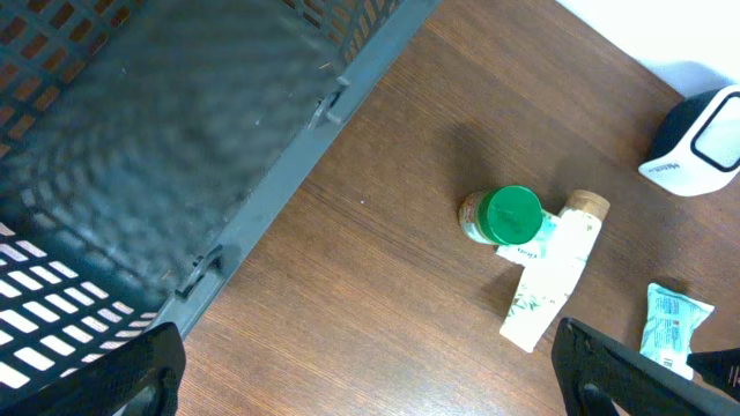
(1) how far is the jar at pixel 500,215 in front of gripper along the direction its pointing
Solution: about 29.0 centimeters
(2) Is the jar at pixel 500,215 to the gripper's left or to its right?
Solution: right
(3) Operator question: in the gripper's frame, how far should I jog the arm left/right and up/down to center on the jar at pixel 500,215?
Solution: 13.9 centimeters to the right, 11.3 centimeters down
